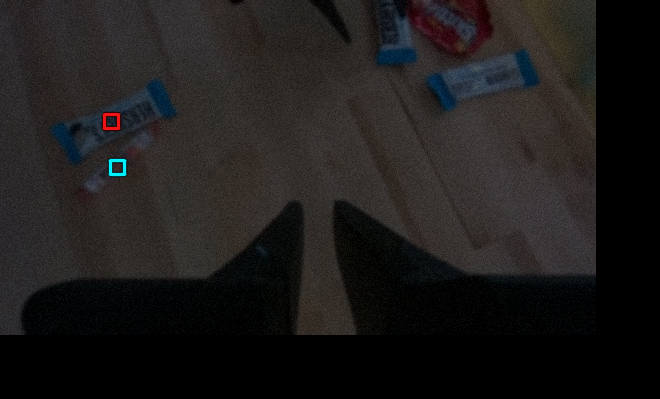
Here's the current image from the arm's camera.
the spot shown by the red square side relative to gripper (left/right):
left
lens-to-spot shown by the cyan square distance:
9.4 inches
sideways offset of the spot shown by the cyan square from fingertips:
left by 6.0 inches
